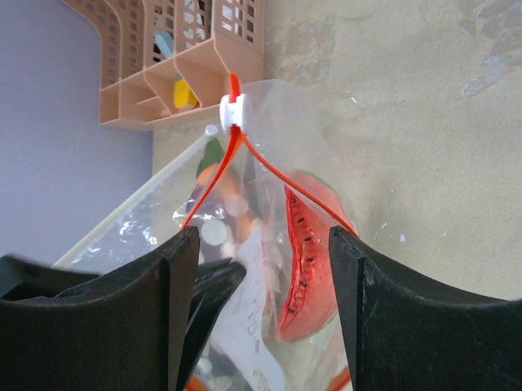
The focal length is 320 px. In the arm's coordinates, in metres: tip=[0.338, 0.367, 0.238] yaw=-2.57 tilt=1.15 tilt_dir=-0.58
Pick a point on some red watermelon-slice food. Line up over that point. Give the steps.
Red watermelon-slice food: at (306, 261)
Where the gripper would land: (417, 229)
Gap right in the picture ~ -0.054 m
Gap up in the picture ~ -0.025 m
Picture right, in the arm's axes = (cos(yaw), sin(yaw)) = (cos(-2.57), sin(-2.57)) = (-0.841, -0.541)
Picture up, in the arm's axes = (-sin(yaw), cos(yaw)) = (0.541, -0.841)
Move = gap right * picture right + gap up * picture up = -0.054 * (-0.841, -0.541) + (-0.025) * (0.541, -0.841) = (0.032, 0.050) m
Goal = tip + move = (0.338, 0.367) + (0.032, 0.050) = (0.370, 0.417) m
Distance to move = sqrt(0.032**2 + 0.050**2) = 0.059 m
Lined up to begin with (within 0.02 m)? 0.059 >= 0.02, so no
